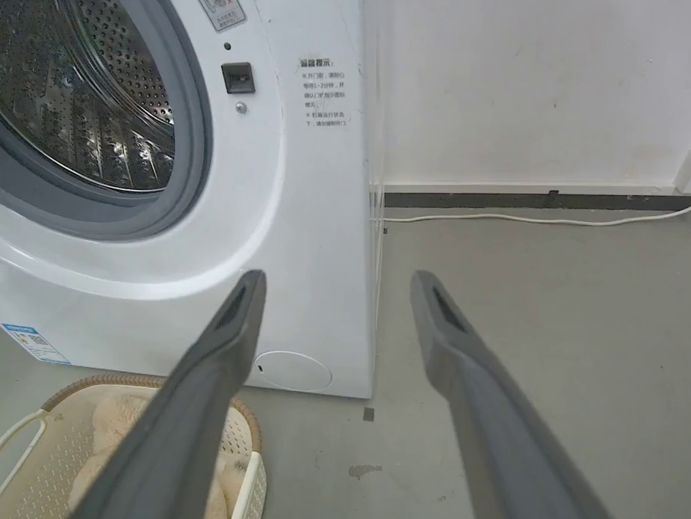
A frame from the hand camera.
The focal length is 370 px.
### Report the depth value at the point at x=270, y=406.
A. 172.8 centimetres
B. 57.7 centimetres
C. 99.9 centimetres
B.

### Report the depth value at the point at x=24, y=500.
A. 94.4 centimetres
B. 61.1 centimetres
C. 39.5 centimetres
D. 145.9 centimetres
C.

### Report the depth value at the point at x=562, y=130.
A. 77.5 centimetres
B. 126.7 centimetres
A.

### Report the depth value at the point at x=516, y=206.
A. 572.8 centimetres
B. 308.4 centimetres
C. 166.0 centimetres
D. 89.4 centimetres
D.

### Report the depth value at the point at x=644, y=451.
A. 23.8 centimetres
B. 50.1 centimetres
B.

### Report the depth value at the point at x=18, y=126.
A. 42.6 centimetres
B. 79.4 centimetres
A.

